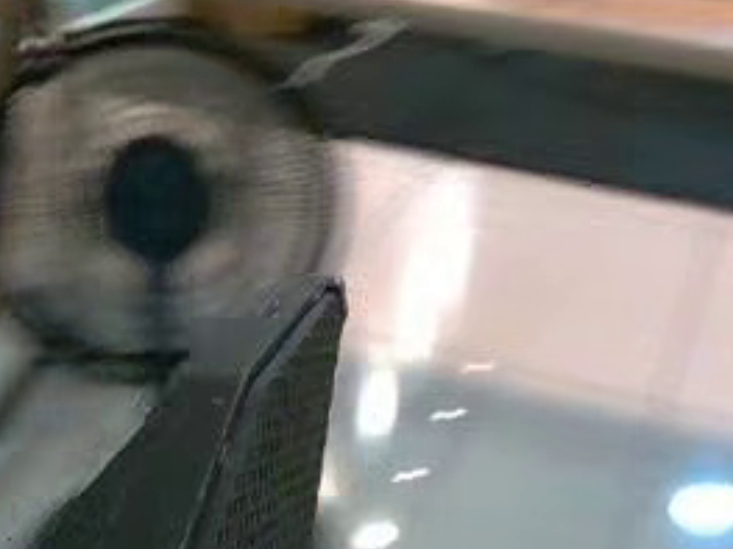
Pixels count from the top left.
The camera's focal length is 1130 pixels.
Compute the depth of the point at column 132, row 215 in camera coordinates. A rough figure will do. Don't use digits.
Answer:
one hundred two centimetres
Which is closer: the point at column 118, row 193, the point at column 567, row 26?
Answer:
the point at column 567, row 26
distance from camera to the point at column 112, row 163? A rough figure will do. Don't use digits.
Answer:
one hundred one centimetres
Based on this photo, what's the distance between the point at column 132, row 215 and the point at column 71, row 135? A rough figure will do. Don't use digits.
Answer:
nine centimetres
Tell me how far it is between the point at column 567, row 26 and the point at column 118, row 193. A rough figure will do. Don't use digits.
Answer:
forty-five centimetres
